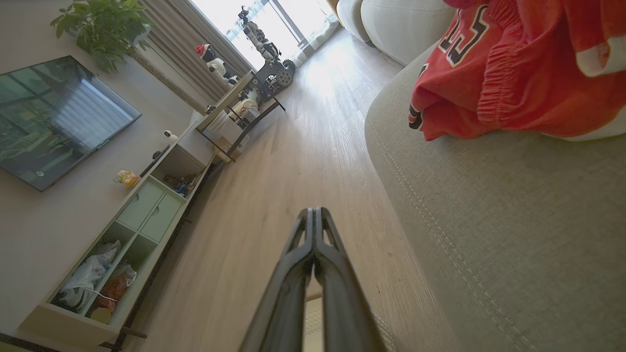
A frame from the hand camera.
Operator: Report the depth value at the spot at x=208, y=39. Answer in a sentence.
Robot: The depth at the spot at x=208, y=39 is 3.27m.
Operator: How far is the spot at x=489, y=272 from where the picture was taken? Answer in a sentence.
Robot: The distance from the camera to the spot at x=489, y=272 is 0.16m.
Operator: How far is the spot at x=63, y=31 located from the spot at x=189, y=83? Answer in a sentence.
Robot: The straight-line distance between the spot at x=63, y=31 and the spot at x=189, y=83 is 1.31m.
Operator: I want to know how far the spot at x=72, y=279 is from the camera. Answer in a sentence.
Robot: From where the picture was taken, the spot at x=72, y=279 is about 1.25m away.
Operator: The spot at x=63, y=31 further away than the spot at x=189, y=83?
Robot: no
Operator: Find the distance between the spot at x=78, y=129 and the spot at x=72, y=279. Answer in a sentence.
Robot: The direct distance between the spot at x=78, y=129 and the spot at x=72, y=279 works out to 1.23m.
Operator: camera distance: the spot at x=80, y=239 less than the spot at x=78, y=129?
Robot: yes
